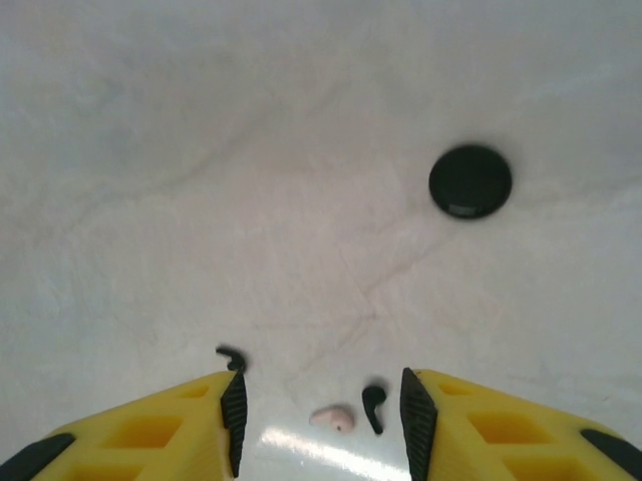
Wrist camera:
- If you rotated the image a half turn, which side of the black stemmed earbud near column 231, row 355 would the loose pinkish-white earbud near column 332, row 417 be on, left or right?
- left
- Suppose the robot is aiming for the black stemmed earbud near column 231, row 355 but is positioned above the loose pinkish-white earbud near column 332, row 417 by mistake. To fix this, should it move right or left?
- left
